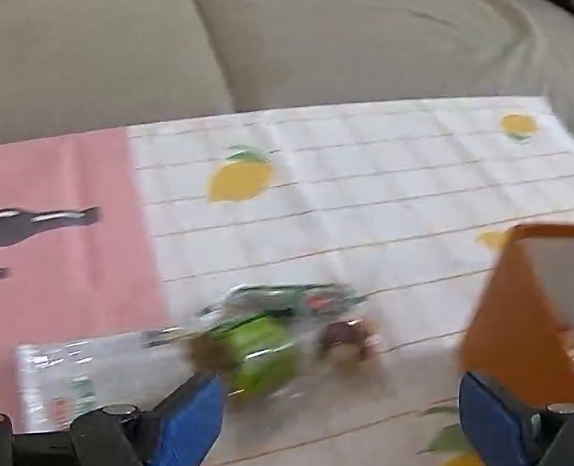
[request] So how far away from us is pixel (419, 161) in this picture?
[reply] ~22.0 inches.
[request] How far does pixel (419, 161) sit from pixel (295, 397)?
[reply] ~11.4 inches.
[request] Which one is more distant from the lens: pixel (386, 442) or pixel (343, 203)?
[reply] Pixel (343, 203).
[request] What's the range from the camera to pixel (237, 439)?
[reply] ~13.0 inches.
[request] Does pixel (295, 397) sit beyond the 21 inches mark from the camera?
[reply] Nope.
